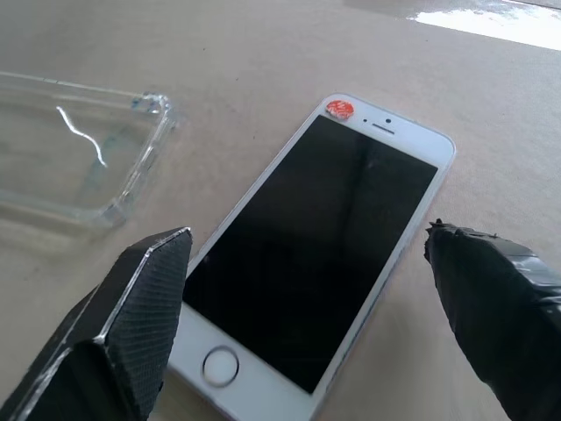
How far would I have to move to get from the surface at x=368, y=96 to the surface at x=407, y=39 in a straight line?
0.051 meters
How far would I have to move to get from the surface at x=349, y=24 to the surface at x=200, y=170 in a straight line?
0.124 meters
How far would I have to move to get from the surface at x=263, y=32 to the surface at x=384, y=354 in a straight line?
0.171 meters
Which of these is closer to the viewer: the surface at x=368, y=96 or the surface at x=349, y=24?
the surface at x=368, y=96
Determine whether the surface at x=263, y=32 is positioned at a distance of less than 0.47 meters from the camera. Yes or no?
yes
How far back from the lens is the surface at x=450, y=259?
0.086 meters
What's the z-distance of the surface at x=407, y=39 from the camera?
0.183 meters
